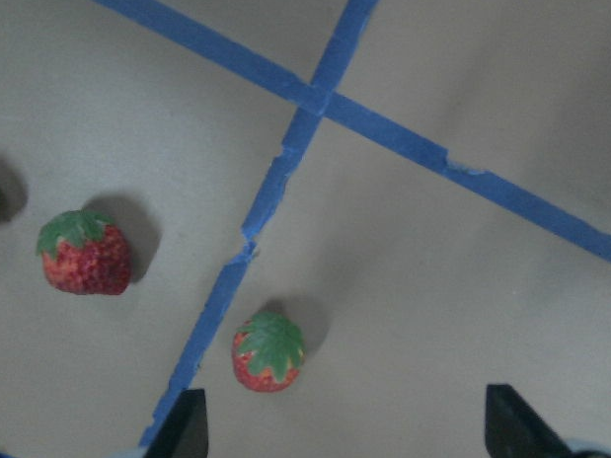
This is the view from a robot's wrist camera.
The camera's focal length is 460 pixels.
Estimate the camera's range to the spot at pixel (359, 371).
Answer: 8.3 inches.
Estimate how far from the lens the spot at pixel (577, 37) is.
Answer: 6.3 inches.
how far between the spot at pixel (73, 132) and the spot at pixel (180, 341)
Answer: 3.9 inches.
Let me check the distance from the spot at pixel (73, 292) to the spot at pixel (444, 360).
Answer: 6.2 inches.
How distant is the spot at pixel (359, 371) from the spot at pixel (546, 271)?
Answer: 3.6 inches.
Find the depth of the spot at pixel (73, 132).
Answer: 7.0 inches.
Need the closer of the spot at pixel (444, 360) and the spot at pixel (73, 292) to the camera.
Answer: The spot at pixel (73, 292).
